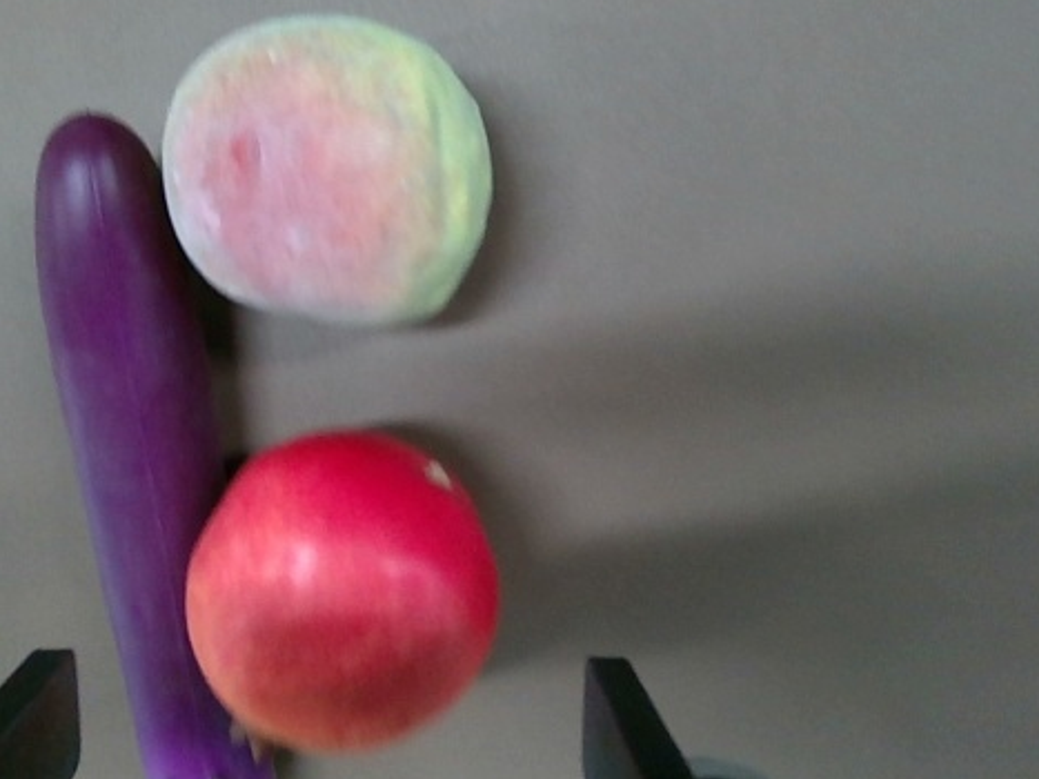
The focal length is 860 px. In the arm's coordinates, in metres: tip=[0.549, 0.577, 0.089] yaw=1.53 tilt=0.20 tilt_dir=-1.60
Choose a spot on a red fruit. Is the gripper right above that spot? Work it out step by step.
Red fruit: at (341, 590)
Going straight down, the gripper lands at: (358, 634)
Offset right in the picture ≈ -0.004 m
Offset up in the picture ≈ 0.009 m
Picture right, in the arm's axes = (cos(yaw), sin(yaw)) = (cos(1.53), sin(1.53)) = (0.041, 0.999)
Picture up, in the arm's axes = (-sin(yaw), cos(yaw)) = (-0.999, 0.041)
Move = offset right * picture right + offset up * picture up = -0.004 * (0.041, 0.999) + 0.009 * (-0.999, 0.041) = (-0.009, -0.004) m
New position = tip + move = (0.549, 0.577) + (-0.009, -0.004) = (0.540, 0.573) m
Distance to move = sqrt((-0.009)^2 + (-0.004)^2) = 0.010 m
Lined up (within 0.02 m)? 0.010 < 0.02, so yes
